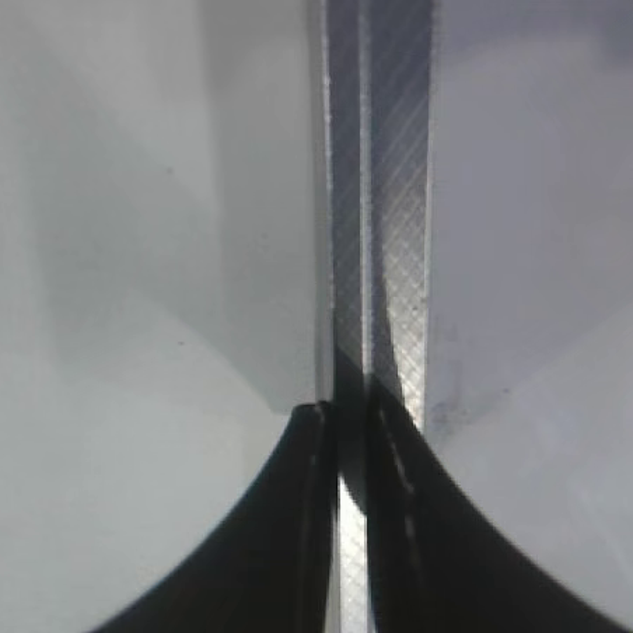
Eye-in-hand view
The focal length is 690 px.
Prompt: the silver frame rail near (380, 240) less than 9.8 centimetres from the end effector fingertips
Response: Yep.

